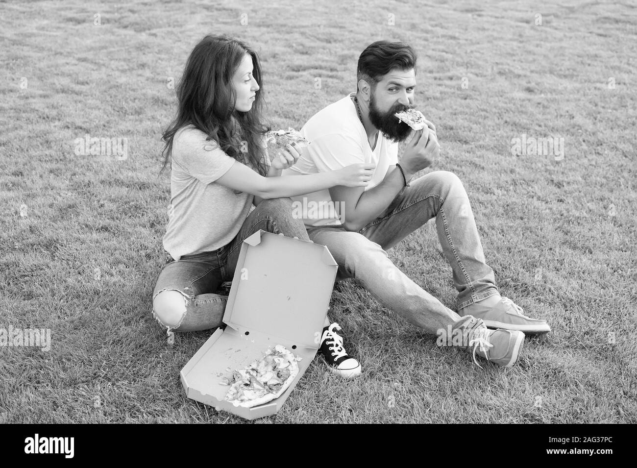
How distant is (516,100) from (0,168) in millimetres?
6236

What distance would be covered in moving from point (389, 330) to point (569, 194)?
273 centimetres

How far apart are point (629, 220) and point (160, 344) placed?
3.91 meters

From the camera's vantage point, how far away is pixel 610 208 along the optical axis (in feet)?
16.1

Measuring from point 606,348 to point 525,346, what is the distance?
1.58ft

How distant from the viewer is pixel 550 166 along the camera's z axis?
573cm

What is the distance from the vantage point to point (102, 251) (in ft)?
13.8

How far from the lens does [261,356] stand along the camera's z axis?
3188mm

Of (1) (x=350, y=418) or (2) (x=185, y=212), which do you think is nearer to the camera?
(1) (x=350, y=418)

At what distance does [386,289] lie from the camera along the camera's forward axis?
3.15 metres

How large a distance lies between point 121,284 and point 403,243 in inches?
84.7

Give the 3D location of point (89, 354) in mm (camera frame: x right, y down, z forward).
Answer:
(-1325, 699, 3232)

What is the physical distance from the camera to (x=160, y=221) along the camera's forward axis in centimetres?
466

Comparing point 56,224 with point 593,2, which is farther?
point 593,2

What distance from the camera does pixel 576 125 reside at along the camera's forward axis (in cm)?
674

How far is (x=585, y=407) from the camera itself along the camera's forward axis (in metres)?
2.92

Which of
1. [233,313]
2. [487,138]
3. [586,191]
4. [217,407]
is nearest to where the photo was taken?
[217,407]

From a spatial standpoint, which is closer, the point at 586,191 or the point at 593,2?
the point at 586,191

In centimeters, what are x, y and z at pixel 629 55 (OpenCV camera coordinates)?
(529, -303, 948)

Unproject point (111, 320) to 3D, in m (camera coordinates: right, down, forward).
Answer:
(-1.30, 0.54, 3.50)

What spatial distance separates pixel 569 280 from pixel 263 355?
2.27 meters

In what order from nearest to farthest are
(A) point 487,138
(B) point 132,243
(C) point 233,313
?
(C) point 233,313 < (B) point 132,243 < (A) point 487,138

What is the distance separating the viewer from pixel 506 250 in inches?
171
